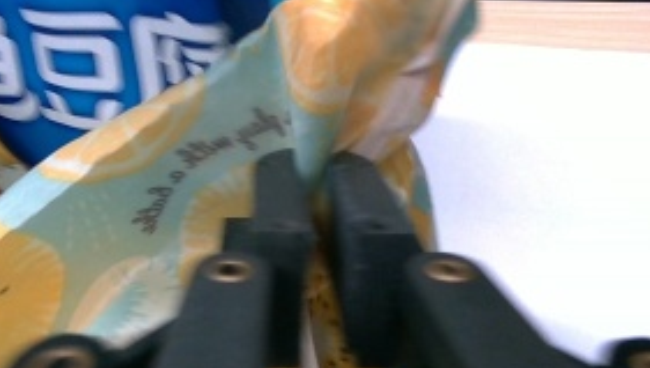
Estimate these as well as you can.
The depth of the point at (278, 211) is 80 millimetres.
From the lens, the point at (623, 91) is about 309 millimetres away.
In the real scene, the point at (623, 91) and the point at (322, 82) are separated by 279 millimetres, point to point.
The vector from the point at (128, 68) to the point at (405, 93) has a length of 74 millimetres.
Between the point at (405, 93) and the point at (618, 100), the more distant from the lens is the point at (618, 100).
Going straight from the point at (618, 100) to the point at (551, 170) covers 70 millimetres.
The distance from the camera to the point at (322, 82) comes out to 93 millimetres.
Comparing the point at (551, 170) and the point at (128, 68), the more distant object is the point at (551, 170).
